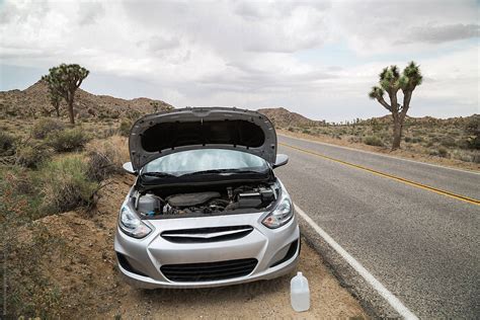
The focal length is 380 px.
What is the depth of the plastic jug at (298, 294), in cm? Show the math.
Edge pixels: (299, 271), (300, 311)
Actual size ≈ 39.3 cm
Size in the image = sqrt((300 - 299)^2 + (311 - 271)^2) = 40 px
Depth = focal length * actual size / size in the image = 380 * 39.3 / 40 = 373.3 cm
